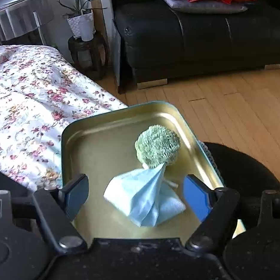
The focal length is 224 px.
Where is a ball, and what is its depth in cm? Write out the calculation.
Position in the image: (157, 146)
Endpoints: (134, 149), (180, 142)
Apparent size = sqrt((180 - 134)^2 + (149 - 142)^2) = 47 px
Actual size: about 6.5 cm
Depth = focal length * actual size / apparent size = 224 * 6.5 / 47 = 31.0 cm
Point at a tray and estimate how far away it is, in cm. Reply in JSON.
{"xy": [89, 142], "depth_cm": 37.3}
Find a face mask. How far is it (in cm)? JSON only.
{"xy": [144, 196], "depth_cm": 25.1}
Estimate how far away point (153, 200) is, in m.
0.25
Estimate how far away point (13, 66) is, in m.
0.62
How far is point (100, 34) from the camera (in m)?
1.09
